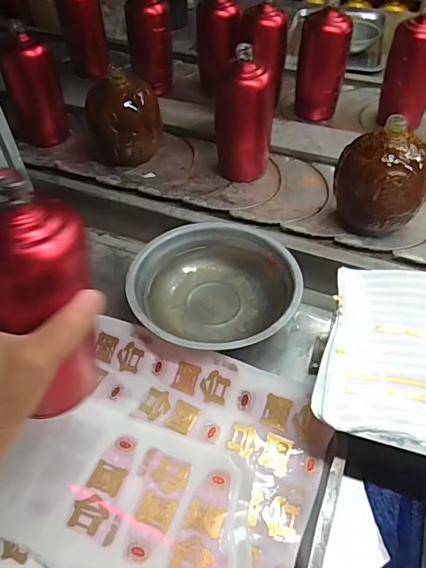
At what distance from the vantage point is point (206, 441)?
43.2 centimetres

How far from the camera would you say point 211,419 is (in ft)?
1.465

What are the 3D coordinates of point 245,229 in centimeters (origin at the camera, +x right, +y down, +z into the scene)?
(4.3, -7.3, 58.2)

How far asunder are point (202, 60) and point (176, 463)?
0.753 meters

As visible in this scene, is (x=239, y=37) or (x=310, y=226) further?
(x=239, y=37)

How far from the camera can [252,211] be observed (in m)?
0.638

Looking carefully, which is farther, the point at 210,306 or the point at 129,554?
the point at 210,306

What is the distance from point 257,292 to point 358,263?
5.15 inches

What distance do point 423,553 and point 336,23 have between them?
2.409 feet

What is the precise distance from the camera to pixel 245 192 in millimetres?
673

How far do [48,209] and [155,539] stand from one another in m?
0.290

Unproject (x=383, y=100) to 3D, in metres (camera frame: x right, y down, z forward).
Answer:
(0.293, -0.316, 0.757)

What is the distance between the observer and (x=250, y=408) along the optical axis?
1.472ft

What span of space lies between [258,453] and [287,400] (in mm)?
59

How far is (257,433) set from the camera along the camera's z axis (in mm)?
436

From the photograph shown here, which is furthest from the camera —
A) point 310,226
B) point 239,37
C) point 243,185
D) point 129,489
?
point 239,37

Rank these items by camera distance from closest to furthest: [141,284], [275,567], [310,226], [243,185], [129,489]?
[275,567]
[129,489]
[141,284]
[310,226]
[243,185]

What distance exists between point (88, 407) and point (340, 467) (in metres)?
0.253

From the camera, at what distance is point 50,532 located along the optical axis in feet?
1.240

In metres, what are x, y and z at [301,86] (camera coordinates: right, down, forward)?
(0.158, -0.353, 0.787)

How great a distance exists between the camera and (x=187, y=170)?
725 mm

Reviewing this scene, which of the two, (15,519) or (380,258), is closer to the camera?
(15,519)

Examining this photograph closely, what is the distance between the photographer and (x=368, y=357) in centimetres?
43.4
